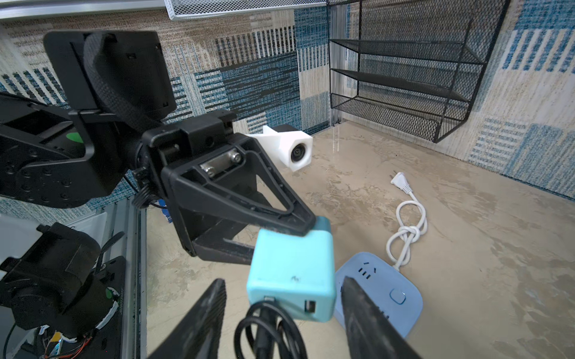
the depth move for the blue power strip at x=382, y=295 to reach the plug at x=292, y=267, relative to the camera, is closer
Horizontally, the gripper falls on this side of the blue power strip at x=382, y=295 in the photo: left
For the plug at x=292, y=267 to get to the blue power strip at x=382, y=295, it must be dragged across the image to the right.
